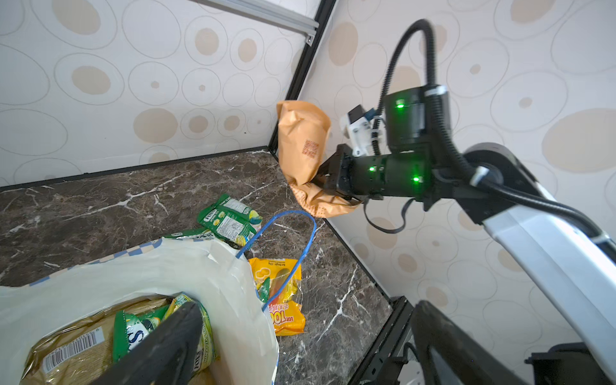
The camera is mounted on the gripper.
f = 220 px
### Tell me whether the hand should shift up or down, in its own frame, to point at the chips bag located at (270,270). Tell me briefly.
Move down.

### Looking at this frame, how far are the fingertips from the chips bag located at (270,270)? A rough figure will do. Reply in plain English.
Straight-line range from the fingertips to the chips bag located at (270,270): 42 centimetres.

